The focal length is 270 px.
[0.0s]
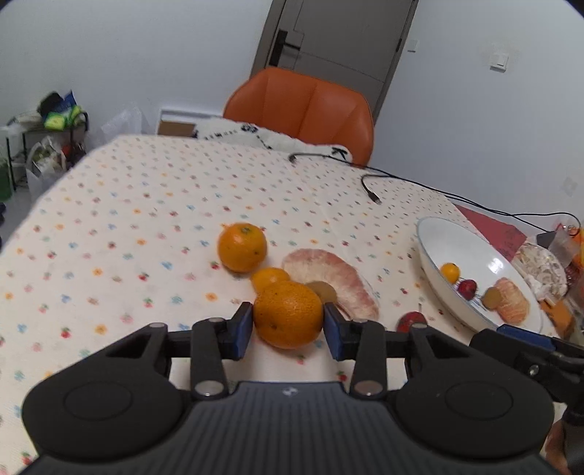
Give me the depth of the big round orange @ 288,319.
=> 13.6 cm
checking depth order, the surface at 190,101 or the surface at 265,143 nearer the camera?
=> the surface at 265,143
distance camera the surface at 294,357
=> 16.2 cm
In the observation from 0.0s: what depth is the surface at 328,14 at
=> 117.2 cm
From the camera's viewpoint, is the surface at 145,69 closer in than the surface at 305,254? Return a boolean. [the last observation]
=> false
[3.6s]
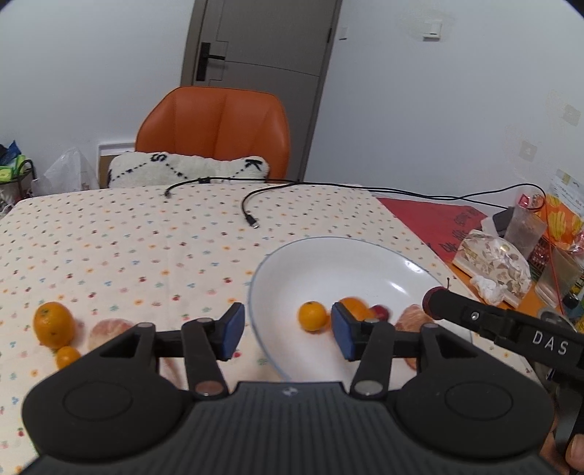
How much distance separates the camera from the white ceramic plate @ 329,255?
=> 28.8 cm
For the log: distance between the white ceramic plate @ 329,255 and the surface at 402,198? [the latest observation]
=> 41.3 cm
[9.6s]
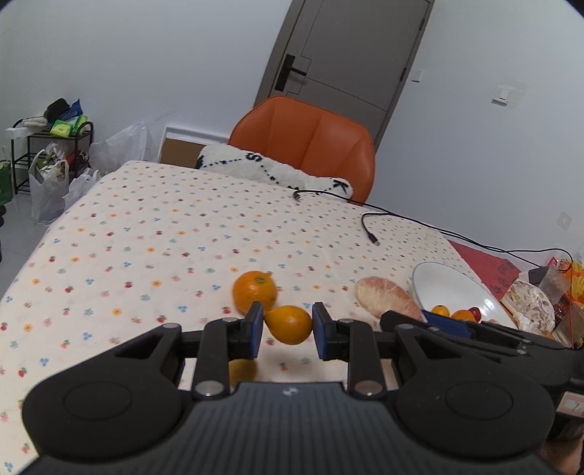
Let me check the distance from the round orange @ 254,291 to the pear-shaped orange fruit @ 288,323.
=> 8.1 cm
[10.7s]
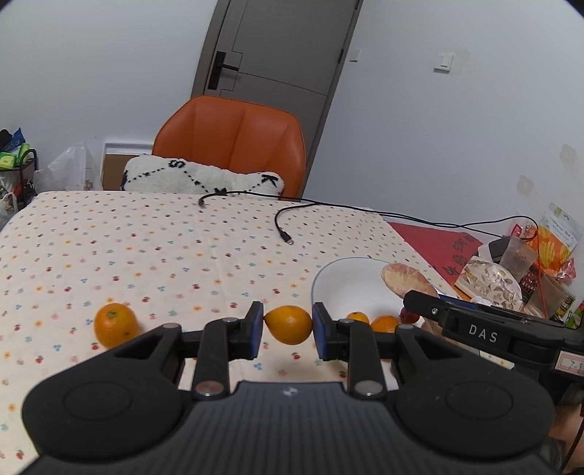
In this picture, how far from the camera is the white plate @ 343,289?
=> 30.4 cm
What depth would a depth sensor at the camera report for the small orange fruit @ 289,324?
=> 13.6 cm
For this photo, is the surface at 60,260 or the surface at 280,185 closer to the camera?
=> the surface at 60,260
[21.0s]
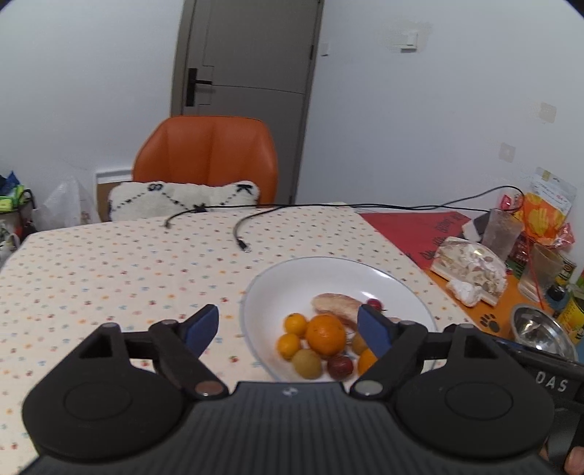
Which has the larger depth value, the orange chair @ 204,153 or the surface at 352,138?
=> the surface at 352,138
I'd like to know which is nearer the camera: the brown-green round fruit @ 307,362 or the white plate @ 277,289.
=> the brown-green round fruit
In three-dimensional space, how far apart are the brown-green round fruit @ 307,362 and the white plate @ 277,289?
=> 10.4 cm
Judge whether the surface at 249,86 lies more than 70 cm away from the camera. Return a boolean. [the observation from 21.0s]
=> true
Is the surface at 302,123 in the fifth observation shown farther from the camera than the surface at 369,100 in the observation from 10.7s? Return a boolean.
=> true
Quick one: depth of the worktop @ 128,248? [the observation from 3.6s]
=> 27.5 cm
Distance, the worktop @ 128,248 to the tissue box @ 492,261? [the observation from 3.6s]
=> 50.0 cm
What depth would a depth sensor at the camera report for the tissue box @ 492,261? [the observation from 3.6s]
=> 33.0 cm
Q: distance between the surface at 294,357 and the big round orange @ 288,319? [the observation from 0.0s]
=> 4.3 cm
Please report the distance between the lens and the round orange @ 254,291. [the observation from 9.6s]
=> 21.2 cm
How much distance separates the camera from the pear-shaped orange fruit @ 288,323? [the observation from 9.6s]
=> 13.6 cm
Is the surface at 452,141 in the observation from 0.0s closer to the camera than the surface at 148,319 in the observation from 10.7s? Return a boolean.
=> false
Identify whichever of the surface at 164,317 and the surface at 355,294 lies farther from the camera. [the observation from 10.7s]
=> the surface at 355,294
